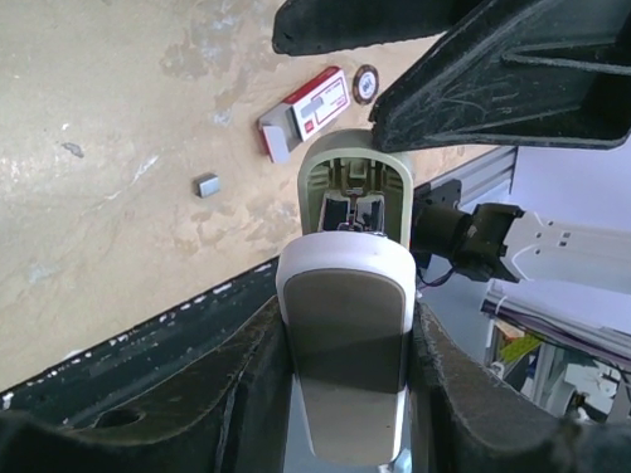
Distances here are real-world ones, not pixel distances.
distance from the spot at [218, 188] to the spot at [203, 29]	11.8 centimetres
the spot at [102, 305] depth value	39.6 centimetres
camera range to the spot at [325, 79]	47.2 centimetres
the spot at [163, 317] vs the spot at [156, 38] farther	The spot at [163, 317]
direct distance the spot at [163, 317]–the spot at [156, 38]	20.6 centimetres
